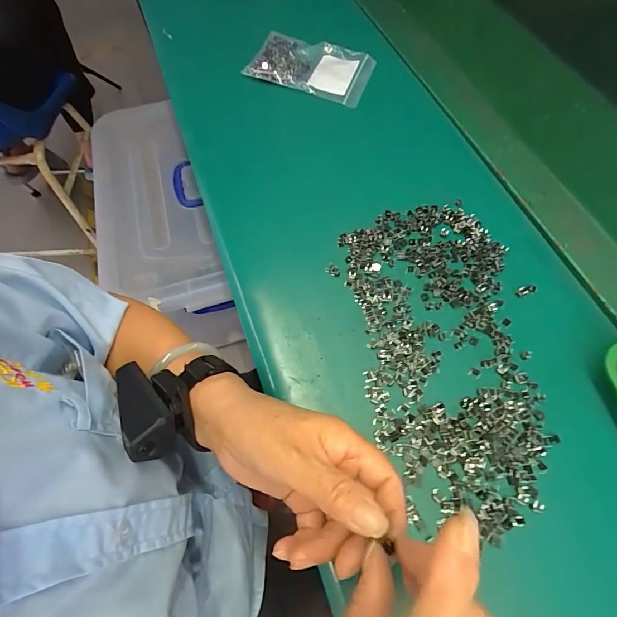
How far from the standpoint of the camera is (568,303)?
32.1 centimetres

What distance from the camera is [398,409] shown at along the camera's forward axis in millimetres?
283

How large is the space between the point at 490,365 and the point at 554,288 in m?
0.103

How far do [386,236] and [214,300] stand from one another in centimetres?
47.5

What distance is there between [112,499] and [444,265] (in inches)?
12.34

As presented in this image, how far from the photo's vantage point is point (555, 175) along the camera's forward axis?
404mm

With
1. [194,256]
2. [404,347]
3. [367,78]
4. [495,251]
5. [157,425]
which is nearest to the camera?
[157,425]

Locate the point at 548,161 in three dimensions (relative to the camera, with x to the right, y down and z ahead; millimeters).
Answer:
(275, -168, 413)

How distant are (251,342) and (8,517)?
0.622 ft

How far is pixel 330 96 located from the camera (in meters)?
0.451

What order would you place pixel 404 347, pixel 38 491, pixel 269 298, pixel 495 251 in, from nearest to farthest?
pixel 38 491 < pixel 404 347 < pixel 495 251 < pixel 269 298

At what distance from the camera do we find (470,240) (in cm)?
34.6

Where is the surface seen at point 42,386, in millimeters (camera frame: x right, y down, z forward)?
(-158, 47, 215)

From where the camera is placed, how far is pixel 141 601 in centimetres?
21.6

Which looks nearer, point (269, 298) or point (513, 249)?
point (513, 249)

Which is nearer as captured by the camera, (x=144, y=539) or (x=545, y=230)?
(x=144, y=539)

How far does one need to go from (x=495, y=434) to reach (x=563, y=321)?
12.3 centimetres

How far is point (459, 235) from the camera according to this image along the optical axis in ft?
1.155

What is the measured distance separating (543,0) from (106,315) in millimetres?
1302

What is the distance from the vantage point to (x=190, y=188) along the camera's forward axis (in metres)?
0.867

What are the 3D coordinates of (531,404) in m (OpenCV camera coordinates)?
(0.175, 0.075, 0.283)

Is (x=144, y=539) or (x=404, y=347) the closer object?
(x=144, y=539)

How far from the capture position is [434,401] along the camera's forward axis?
0.932ft
